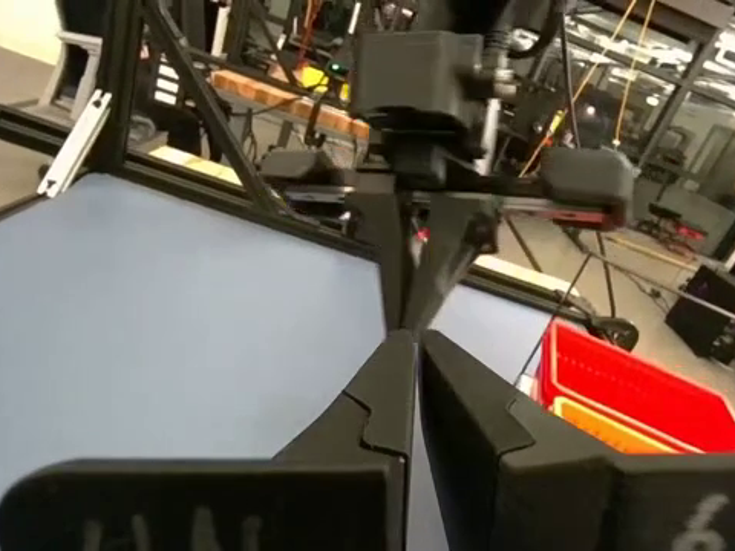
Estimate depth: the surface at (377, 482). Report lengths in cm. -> 3.5cm
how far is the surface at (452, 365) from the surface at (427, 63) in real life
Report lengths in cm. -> 16.0cm
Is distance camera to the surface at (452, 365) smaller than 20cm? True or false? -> True
